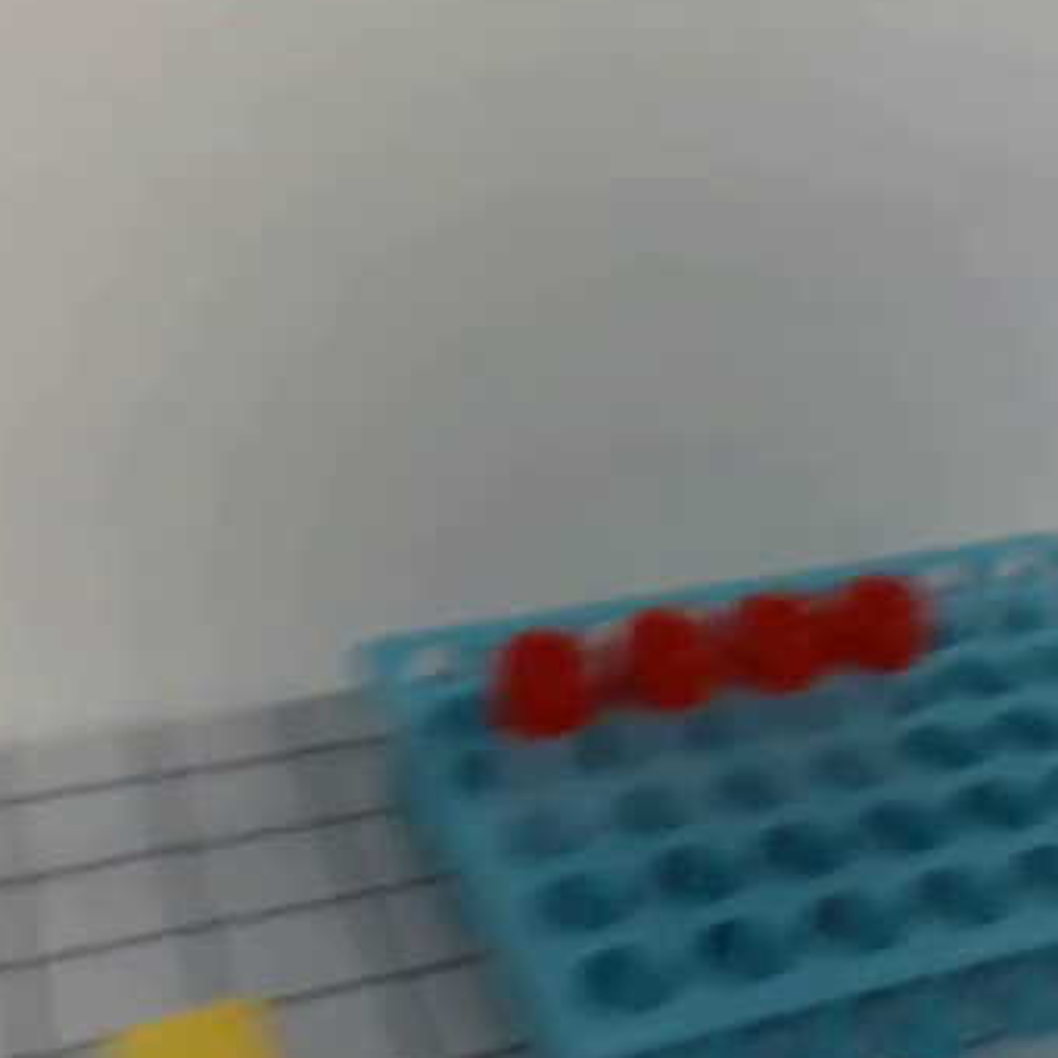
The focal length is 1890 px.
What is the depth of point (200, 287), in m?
0.605
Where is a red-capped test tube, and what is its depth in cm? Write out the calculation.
Pixel: (546, 692)
Endpoints: (496, 709), (595, 709)
Apparent size = 595 - 496 = 99 px
Physical size: about 2.6 cm
Distance from the camera = focal length * physical size / apparent size = 1890 * 2.6 / 99 = 49.6 cm
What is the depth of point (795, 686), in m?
0.534
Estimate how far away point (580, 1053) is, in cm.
46.4
